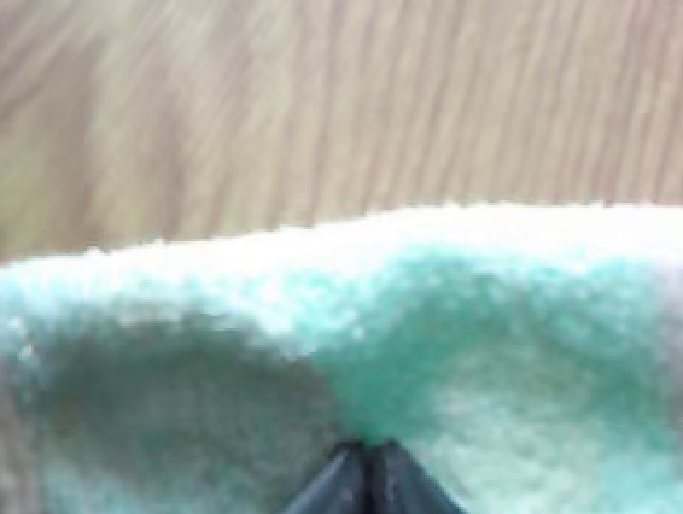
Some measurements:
Query: Is it the case that the spot at (76, 341) is closer to the camera than the spot at (669, 194)?
Result: yes
Query: Is it the case that the spot at (488, 462) is closer to the camera than the spot at (174, 25)?
Result: yes
Query: Is it the case that the spot at (471, 454) is closer to the camera than the spot at (401, 133)?
Result: yes
Query: What's the camera depth reading for the tea towel located at (510, 372)? A rough figure will do. Tell me briefly.
Result: About 6 inches.
Query: The spot at (561, 269) is how far from the spot at (488, 462)? A rough figure will do. Tell me briefly.
Result: Best guess: 1 inch.
Query: Tell me the distance from the viewpoint to the spot at (561, 269). A rough figure will do. Tell me briefly.
Result: Depth: 6 inches.
Query: What's the straight distance from the spot at (174, 25) over to the tea towel located at (510, 372)? A rough figure will do. Tell me briefly.
Result: They're about 3 inches apart.
